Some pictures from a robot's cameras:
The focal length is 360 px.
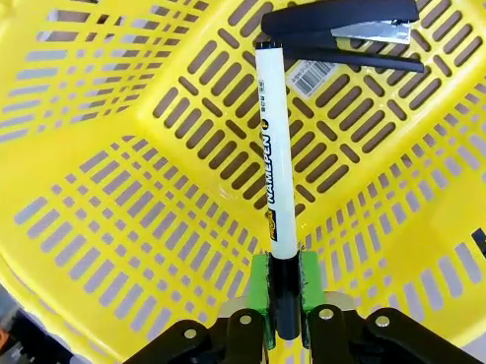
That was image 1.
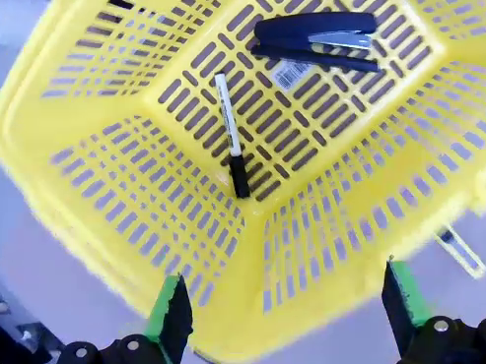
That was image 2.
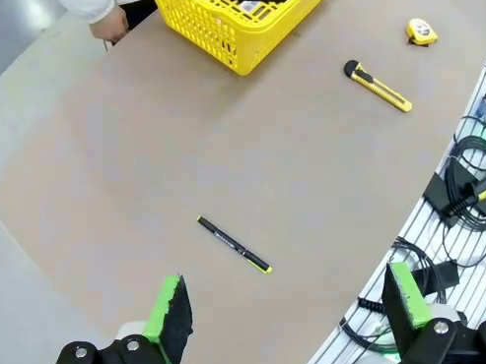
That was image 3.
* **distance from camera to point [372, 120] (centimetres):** 59.2
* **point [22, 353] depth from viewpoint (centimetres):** 123.4
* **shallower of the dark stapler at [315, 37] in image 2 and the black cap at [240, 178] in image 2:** dark stapler
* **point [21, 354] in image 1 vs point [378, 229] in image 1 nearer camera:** point [378, 229] in image 1
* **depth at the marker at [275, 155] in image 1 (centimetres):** 12.3
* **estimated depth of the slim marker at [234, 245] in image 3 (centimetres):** 52.3
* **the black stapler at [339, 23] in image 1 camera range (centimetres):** 22.1
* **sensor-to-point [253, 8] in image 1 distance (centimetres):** 25.8
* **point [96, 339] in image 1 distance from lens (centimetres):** 17.9
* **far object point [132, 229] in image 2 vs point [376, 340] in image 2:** point [376, 340] in image 2
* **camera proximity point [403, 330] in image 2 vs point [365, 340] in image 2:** point [403, 330] in image 2
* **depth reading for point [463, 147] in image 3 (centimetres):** 74.8
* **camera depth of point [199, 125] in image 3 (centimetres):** 56.9
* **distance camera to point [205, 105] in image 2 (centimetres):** 36.6
